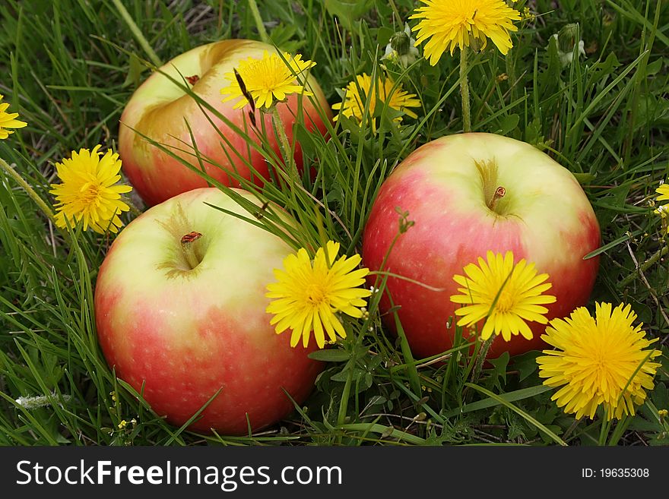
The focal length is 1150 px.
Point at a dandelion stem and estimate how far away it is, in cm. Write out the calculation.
Location: (464, 91)
Edge pixels: (462, 47), (467, 132)
Apparent size = √((467 − 462)² + (132 − 47)²) = 85 px
Actual size ≈ 3.0 cm
Distance from the camera = focal length × actual size / apparent size = 1150 × 3.0 / 85 = 40.6 cm
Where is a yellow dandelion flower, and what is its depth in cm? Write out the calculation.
Location: (599, 361)
Edge pixels: (541, 336), (652, 383)
Apparent size = √((652 − 541)² + (383 − 336)²) = 121 px
Actual size ≈ 3.7 cm
Distance from the camera = focal length × actual size / apparent size = 1150 × 3.7 / 121 = 35.2 cm
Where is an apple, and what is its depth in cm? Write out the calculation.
Location: (199, 315)
Edge pixels: (151, 208), (254, 429)
Apparent size = √((254 − 151)² + (429 − 208)²) = 244 px
Actual size ≈ 8.2 cm
Distance from the camera = focal length × actual size / apparent size = 1150 × 8.2 / 244 = 38.6 cm
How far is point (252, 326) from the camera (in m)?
0.381
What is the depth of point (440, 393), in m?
0.405
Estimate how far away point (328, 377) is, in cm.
40.1
